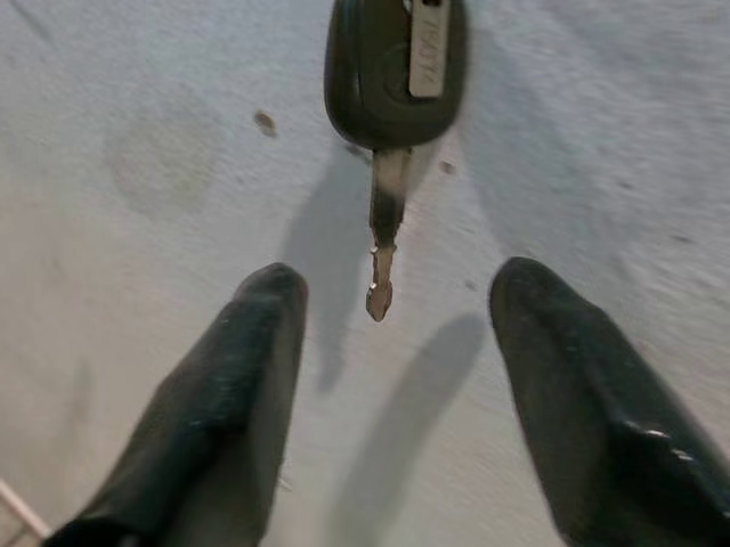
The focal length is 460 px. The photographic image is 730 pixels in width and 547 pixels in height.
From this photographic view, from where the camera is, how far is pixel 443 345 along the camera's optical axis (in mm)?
140

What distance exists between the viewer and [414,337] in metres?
0.146

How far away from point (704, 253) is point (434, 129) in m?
0.061

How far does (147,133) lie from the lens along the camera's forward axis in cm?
17.5

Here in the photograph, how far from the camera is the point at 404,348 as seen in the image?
0.494 feet

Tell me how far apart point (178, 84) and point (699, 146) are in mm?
149

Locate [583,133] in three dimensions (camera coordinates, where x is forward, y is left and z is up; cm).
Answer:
(9.6, -4.6, 2.7)

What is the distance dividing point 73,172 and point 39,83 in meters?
0.039

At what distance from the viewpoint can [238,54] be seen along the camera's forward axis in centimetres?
13.4

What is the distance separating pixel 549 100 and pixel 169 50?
12.2 centimetres

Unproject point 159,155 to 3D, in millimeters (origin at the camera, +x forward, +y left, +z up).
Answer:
(176, 79, 42)

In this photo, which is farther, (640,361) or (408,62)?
(408,62)

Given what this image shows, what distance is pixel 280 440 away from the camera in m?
0.073

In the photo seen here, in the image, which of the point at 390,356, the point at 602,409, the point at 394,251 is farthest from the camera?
the point at 390,356

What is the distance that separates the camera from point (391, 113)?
9.6 cm

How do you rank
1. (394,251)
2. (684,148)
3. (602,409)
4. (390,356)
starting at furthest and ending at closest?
(390,356)
(394,251)
(684,148)
(602,409)

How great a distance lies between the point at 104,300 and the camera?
0.251 meters

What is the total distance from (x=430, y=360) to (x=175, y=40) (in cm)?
13.1

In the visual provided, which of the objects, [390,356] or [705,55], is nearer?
[705,55]

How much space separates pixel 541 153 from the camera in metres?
0.102

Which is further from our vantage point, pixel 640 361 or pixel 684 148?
pixel 684 148

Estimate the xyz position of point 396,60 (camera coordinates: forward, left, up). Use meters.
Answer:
(0.091, -0.006, 0.040)

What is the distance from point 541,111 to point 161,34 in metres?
0.123
